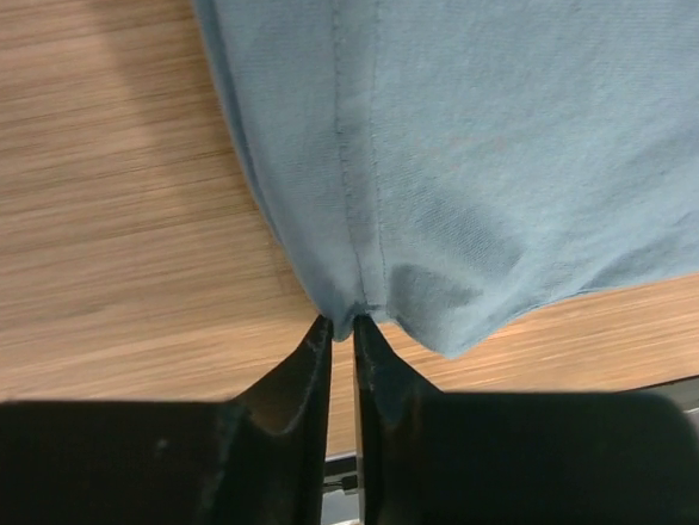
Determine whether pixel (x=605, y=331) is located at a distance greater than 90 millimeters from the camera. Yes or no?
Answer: yes
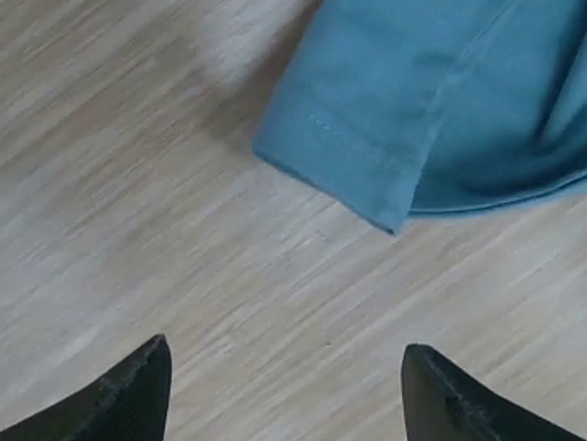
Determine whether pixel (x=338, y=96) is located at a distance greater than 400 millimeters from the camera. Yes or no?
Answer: no
